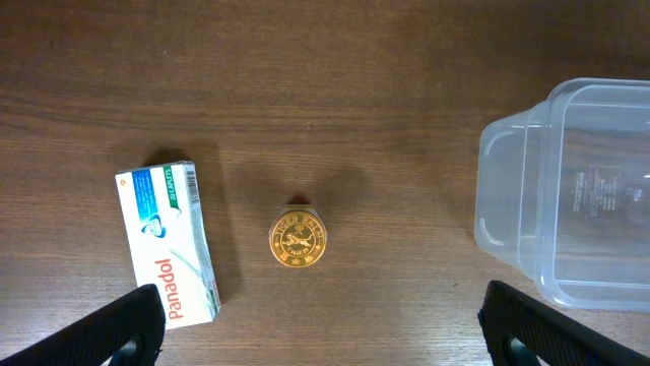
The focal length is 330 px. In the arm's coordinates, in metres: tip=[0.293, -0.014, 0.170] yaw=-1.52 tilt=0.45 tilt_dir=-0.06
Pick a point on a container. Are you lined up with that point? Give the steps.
Container: at (592, 259)
Going straight down, the gripper lands at: (314, 232)
Error right in the image ≈ 0.254 m
Error up in the image ≈ -0.033 m
Image right, in the arm's axes = (cos(yaw), sin(yaw)) = (cos(-1.52), sin(-1.52)) = (0.051, -0.999)
Image up, in the arm's axes = (-sin(yaw), cos(yaw)) = (0.999, 0.051)
Move = error right * image right + error up * image up = 0.254 * (0.051, -0.999) + (-0.033) * (0.999, 0.051) = (-0.020, -0.255) m
New position = tip + move = (0.293, -0.014) + (-0.020, -0.255) = (0.273, -0.269) m
Length of the move = sqrt((-0.020)^2 + (-0.255)^2) = 0.256 m
Lined up (within 0.02 m)? 0.256 >= 0.02, so no
